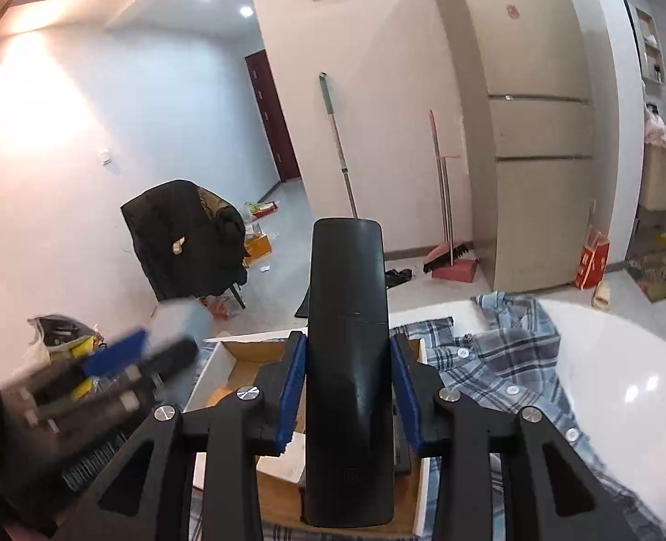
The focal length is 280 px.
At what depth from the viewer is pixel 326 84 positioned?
49.47 inches

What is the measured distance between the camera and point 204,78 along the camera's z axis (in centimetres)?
246.0

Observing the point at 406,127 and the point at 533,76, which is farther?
the point at 406,127

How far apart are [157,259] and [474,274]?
1735 mm

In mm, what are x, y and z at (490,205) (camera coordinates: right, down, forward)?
(697, -288, 1094)

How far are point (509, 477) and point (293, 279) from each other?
1.902m

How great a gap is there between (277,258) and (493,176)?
1.691 m

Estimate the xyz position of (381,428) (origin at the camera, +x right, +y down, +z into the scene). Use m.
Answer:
(0.019, 0.062, 0.099)

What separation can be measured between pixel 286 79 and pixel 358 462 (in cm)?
163.3

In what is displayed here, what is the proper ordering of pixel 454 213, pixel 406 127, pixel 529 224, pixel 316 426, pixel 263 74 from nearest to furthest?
1. pixel 316 426
2. pixel 529 224
3. pixel 406 127
4. pixel 454 213
5. pixel 263 74

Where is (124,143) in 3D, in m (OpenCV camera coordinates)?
(-1.577, -0.941, 1.536)

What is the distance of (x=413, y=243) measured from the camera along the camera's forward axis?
1683 mm

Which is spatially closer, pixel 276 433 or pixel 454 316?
pixel 276 433

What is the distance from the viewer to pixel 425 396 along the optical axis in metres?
0.078

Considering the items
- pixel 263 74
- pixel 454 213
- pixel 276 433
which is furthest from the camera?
pixel 263 74

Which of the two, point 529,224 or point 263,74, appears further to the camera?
point 263,74

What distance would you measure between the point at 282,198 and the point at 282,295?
7.067ft

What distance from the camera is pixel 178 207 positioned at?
1257 millimetres

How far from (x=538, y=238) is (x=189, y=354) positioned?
4.477 feet

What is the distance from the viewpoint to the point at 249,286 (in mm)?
2002

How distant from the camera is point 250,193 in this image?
346.4cm

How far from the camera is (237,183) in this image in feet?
10.365

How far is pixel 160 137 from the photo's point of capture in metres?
1.923
